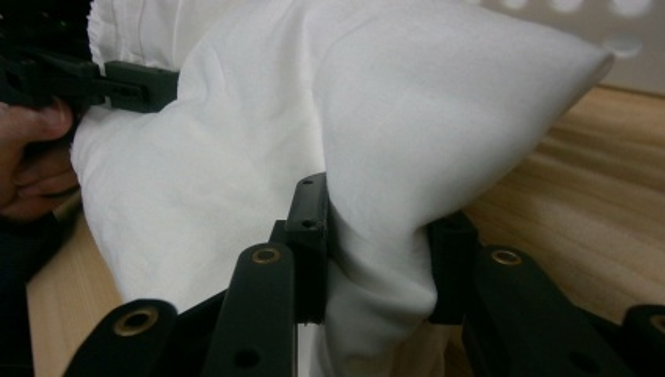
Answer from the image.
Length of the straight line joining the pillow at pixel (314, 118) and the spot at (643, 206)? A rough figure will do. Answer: 0.10 meters
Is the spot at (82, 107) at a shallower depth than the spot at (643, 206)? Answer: no
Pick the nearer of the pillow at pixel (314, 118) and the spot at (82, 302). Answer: the pillow at pixel (314, 118)
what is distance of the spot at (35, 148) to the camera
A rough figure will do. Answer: 0.21 meters
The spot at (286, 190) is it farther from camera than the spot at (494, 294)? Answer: yes
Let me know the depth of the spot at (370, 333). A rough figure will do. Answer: 0.08 meters
